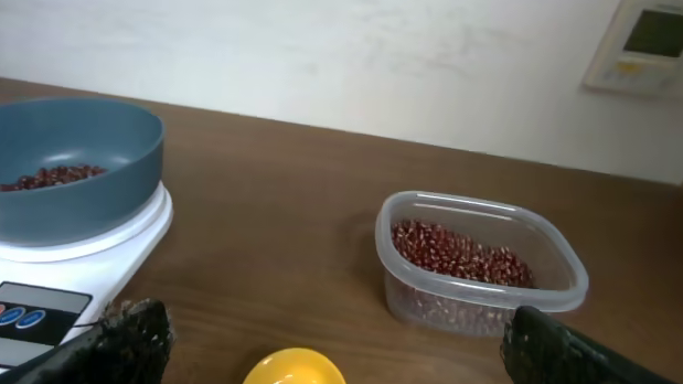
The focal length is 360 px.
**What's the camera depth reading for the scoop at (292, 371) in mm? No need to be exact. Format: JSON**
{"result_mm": 223}

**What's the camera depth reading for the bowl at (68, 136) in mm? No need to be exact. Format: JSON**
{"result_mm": 353}

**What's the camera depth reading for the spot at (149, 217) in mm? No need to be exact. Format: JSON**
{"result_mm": 320}

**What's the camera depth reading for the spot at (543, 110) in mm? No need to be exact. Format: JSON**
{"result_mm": 573}

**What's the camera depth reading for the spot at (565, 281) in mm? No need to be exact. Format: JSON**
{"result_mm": 277}

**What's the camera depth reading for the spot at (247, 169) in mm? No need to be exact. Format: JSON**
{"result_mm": 479}

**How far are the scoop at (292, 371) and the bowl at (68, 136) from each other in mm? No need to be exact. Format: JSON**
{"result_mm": 321}

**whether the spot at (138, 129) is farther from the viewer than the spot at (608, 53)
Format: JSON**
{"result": false}

